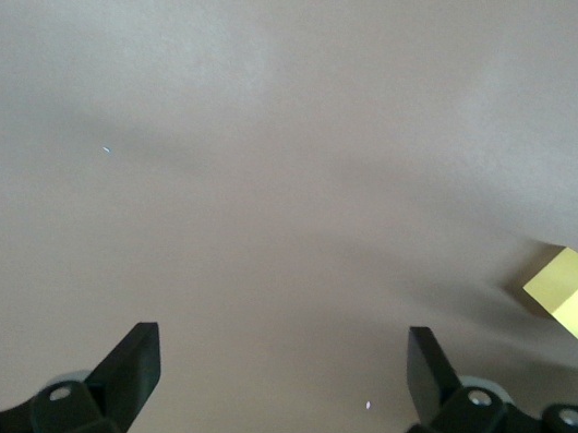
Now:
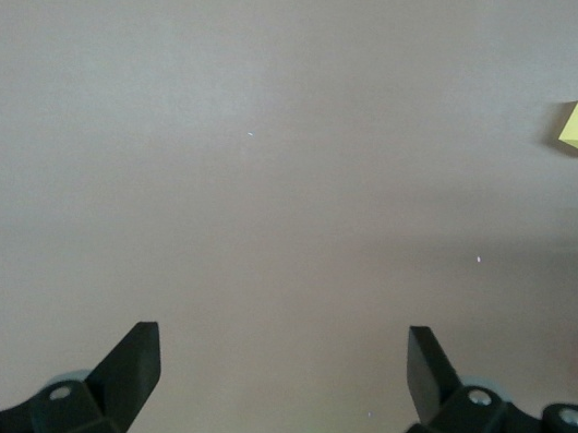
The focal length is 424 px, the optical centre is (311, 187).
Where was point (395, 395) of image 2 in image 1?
out of view
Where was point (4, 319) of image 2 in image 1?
out of view
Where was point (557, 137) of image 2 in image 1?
[522, 286]
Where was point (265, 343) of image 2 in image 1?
hidden
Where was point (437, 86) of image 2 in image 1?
[384, 169]
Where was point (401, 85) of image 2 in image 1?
[335, 152]
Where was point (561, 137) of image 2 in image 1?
[526, 287]
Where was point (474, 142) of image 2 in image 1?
[411, 258]
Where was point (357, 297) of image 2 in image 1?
[198, 405]
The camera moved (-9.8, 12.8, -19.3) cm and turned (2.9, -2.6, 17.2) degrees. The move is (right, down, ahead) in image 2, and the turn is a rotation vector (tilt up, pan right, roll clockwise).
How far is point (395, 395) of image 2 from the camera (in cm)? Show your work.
In image 1: out of view, so can't triangulate
Estimated depth ≈ 69.2 cm
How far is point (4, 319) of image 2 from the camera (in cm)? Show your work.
In image 1: out of view, so can't triangulate
Estimated depth ≈ 68.7 cm
